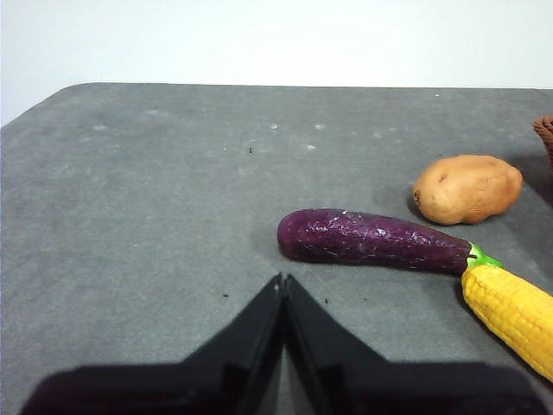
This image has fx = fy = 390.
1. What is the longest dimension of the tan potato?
around 0.10 m
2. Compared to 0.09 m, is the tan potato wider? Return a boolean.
false
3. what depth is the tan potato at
around 0.34 m
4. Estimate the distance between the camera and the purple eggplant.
around 0.30 m
